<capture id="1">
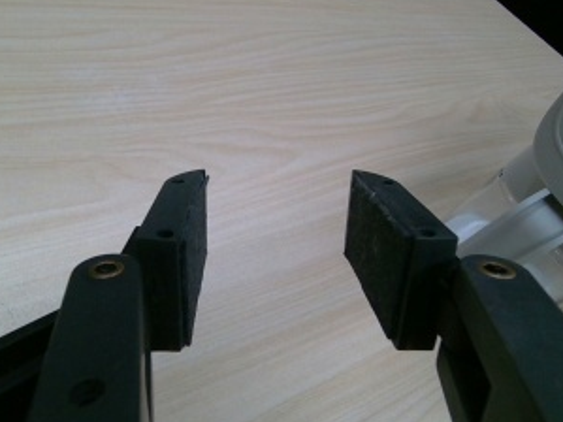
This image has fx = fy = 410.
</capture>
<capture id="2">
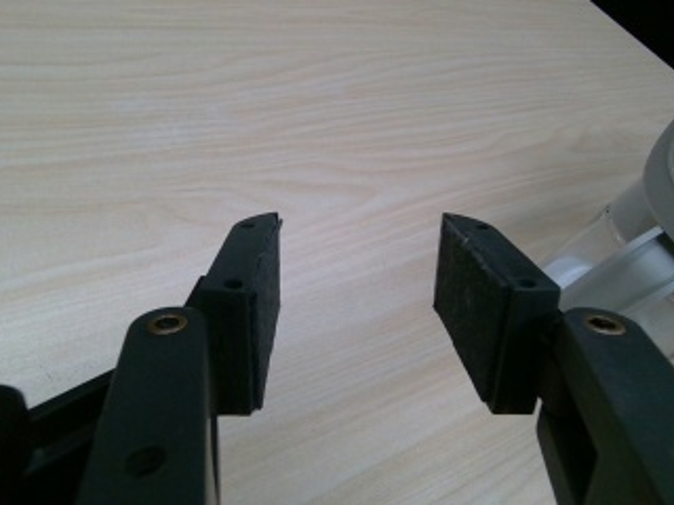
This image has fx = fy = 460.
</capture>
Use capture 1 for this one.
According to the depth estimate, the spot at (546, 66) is 0.533 m from the camera.
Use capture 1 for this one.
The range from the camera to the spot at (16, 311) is 0.162 m.
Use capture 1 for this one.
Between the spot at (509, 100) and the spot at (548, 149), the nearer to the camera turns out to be the spot at (548, 149).
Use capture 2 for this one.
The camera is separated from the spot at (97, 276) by 0.192 m.
